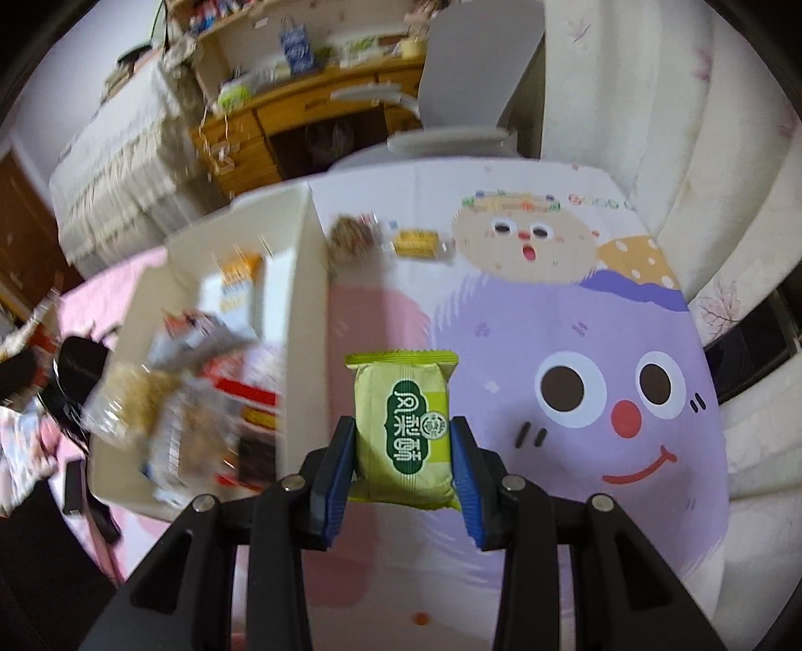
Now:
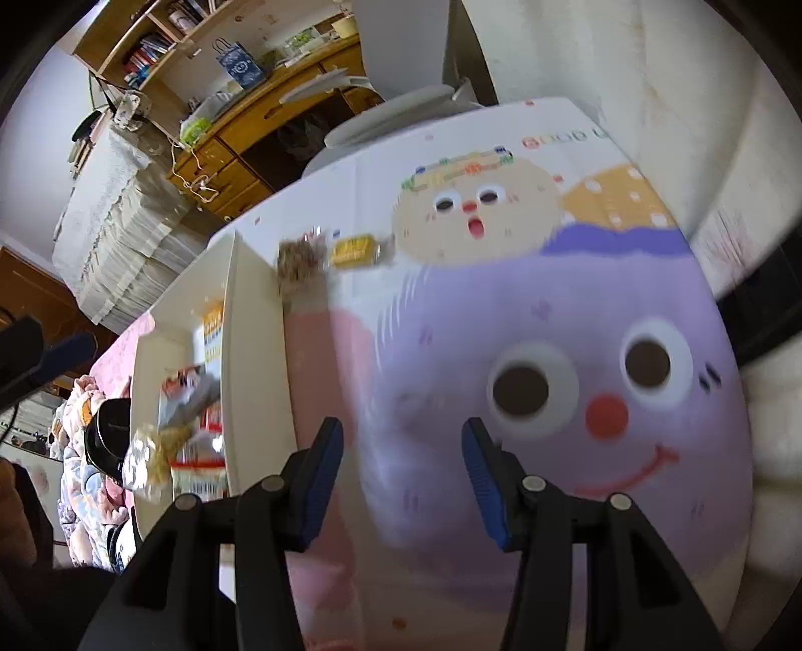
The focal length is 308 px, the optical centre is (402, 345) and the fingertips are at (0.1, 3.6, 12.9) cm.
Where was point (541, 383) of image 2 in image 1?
[579, 385]
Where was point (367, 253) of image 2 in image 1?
[433, 246]
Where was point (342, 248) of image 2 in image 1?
[407, 236]
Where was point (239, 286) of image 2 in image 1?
[306, 236]
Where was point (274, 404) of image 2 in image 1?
[310, 366]
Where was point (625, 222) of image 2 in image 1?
[643, 278]
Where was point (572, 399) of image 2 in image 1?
[601, 401]
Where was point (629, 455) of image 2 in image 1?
[642, 452]
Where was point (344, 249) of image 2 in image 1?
[409, 238]
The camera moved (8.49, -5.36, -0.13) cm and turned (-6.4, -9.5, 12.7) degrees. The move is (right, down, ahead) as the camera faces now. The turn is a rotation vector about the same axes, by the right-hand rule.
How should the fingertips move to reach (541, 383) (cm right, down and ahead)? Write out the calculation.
Match in image 1: (579, 385)
Lens distortion: too large to triangulate
Depth by eye: about 19.8 cm
Right of the camera: about 9.7 cm
Down from the camera: about 2.6 cm
Offset = (right, down, depth) - fingertips = (9.7, 2.6, 19.8) - (0.1, 3.6, 12.9) = (9.6, -1.0, 6.9) cm
Between the fingers? no
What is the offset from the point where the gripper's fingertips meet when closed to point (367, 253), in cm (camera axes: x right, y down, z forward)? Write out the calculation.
Match in image 1: (433, 246)
Lens distortion: small
Without the rotation = (433, 246) rotated by (6.4, 9.5, -12.7) degrees = (460, 193)
Parallax in x = 460 - 367 = 93 px
Pixels from centre = 460 - 402 = 58 px
Depth = (focal length * move right - pixels from centre * move ahead) / parallax = (308 * 8.49 - 58 * (-0.13)) / 93 = (2614.92 - (-7.54)) / 93 = 2622.46 / 93 = 28.2 cm
Right of the camera: about -3.3 cm
Down from the camera: about -8.8 cm
Offset = (right, down, depth) - fingertips = (-3.3, -8.8, 28.2) - (0.1, 3.6, 12.9) = (-3.4, -12.4, 15.3) cm
Between the fingers? no
